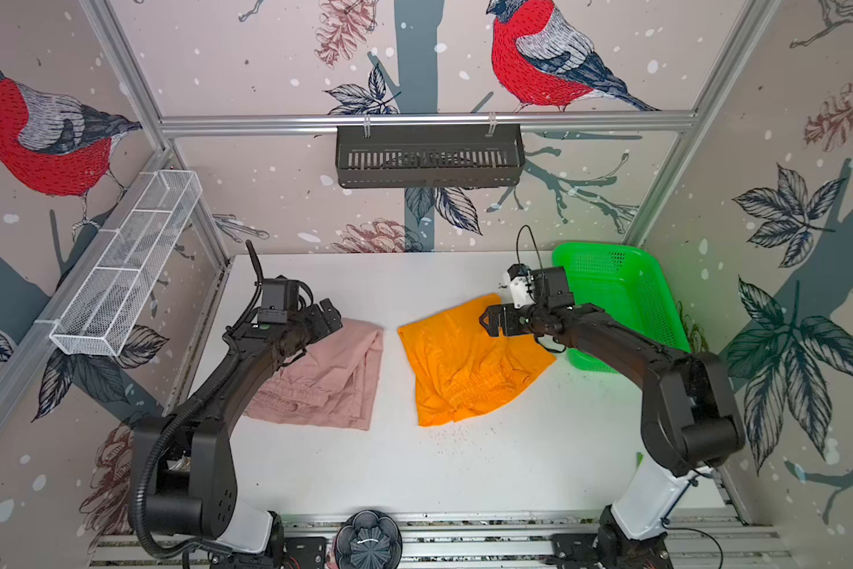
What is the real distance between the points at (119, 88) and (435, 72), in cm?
64.4
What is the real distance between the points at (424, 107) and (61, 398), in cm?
89.7
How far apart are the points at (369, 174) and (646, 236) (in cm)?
80.4
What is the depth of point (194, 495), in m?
0.438
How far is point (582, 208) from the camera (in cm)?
115.5
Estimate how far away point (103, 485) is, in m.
0.789
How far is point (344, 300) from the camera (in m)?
1.162
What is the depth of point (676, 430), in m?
0.486
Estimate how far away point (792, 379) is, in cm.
72.0
